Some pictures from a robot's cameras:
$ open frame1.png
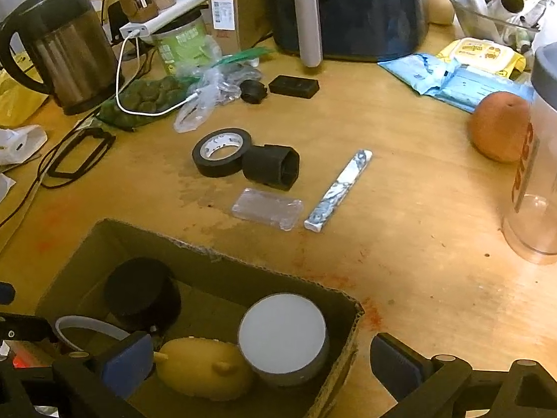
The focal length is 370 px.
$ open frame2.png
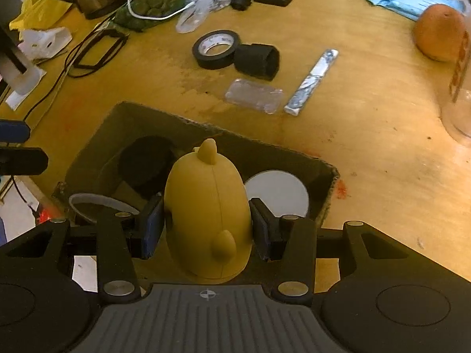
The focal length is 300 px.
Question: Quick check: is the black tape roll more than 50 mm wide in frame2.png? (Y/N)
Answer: Y

